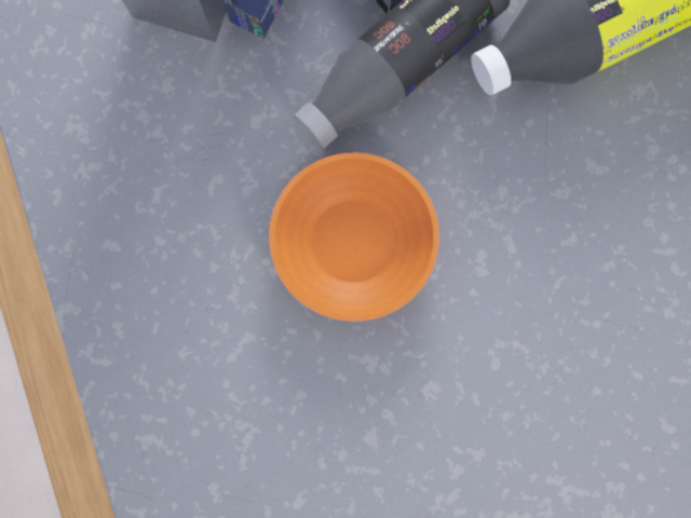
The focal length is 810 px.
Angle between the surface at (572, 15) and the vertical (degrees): 89
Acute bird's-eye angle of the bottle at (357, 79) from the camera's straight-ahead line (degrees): 43
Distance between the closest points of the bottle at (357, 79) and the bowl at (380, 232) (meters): 0.008
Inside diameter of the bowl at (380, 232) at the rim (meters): 0.105
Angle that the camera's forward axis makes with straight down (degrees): 7
